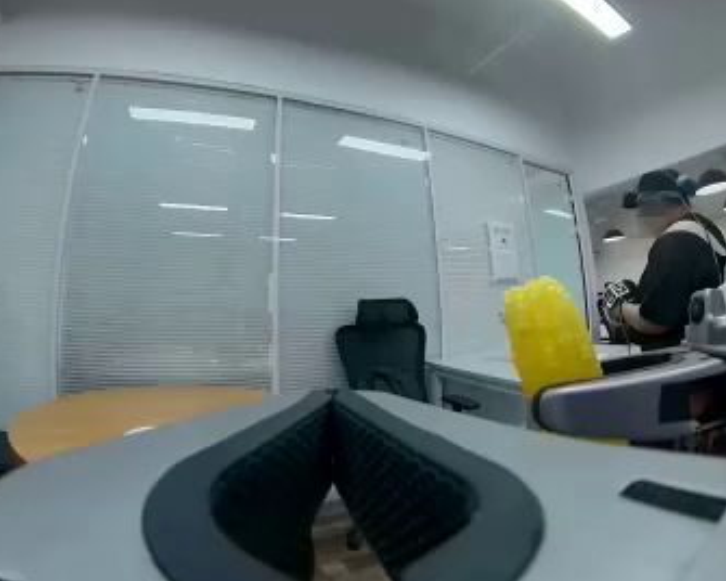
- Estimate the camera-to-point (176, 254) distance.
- That's 146 centimeters.
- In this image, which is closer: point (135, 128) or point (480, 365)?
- Point (135, 128) is nearer the lens.
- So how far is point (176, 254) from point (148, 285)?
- I get 20 centimeters.
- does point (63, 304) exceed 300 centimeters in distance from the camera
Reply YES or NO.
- NO
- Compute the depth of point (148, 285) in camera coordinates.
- 140 centimeters from the camera.
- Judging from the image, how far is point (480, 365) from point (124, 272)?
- Around 194 centimeters, point to point.
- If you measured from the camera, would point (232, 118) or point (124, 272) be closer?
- Should be point (124, 272).
